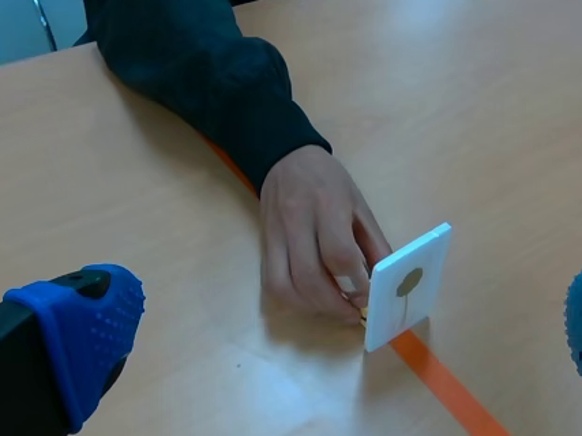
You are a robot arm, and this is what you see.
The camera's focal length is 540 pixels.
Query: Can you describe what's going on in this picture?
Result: A person in a dark long-sleeved top reaches across a light wooden table to hold a small white flat piece with a round mark on it, near an orange strip, while blue-tipped gripper fingers show at the edges.
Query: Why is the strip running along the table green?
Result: The strip on the table is actually orange, not green.
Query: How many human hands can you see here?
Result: Just one
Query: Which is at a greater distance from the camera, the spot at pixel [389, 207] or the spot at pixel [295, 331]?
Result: The spot at pixel [389, 207].
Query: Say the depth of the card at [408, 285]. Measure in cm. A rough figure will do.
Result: Around 32 cm.
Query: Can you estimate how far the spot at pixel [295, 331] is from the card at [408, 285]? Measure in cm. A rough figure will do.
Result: Around 8 cm.
